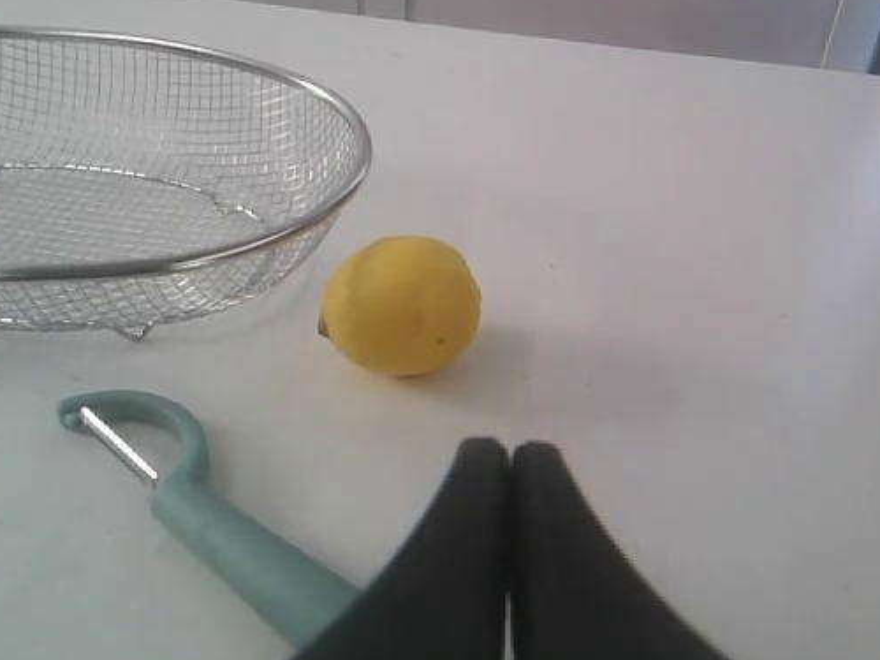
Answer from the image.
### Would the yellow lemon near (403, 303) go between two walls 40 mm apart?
No

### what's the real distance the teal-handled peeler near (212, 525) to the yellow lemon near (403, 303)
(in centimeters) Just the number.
10.5

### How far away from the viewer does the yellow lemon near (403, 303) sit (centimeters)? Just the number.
34.0

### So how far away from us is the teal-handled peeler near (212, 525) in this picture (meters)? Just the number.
0.289

